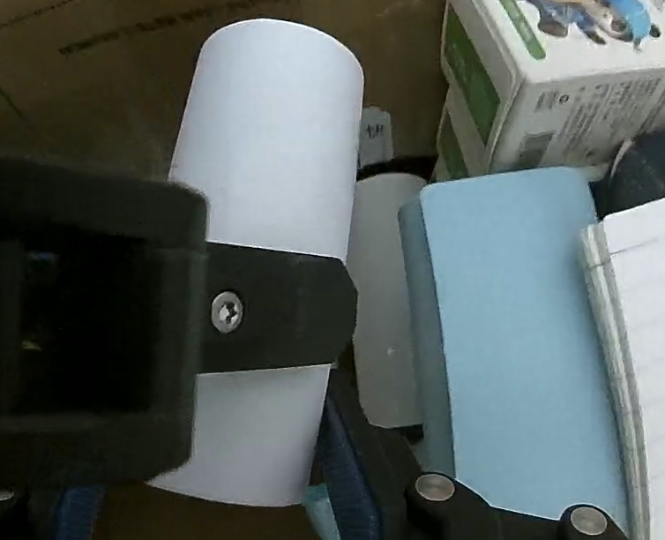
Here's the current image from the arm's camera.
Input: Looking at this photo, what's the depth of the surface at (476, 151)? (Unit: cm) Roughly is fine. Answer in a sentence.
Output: That's 17 centimetres.
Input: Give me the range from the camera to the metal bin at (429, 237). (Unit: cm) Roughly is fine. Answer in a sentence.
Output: I can't spot any metal bin.
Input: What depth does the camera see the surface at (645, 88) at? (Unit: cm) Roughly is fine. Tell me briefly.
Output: 13 centimetres.
